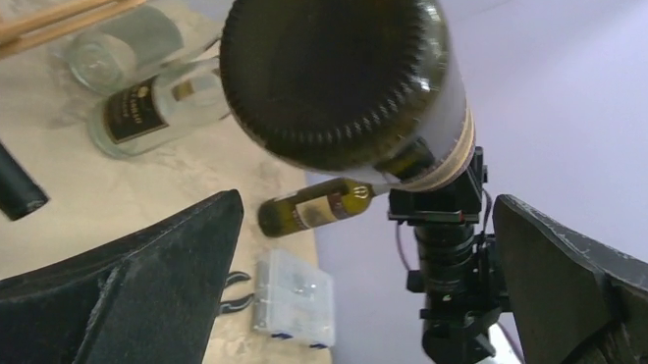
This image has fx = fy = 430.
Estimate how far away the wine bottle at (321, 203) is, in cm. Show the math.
Real size: about 7.0 cm
Opposite edges: (316, 184), (327, 223)
Apparent size = sqrt((327 - 316)^2 + (223 - 184)^2) = 41 px
Depth = focal length * real size / apparent size = 430 * 7.0 / 41 = 73.4 cm
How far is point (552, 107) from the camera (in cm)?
90.9
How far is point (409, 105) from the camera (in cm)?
10.9
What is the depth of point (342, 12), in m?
0.113
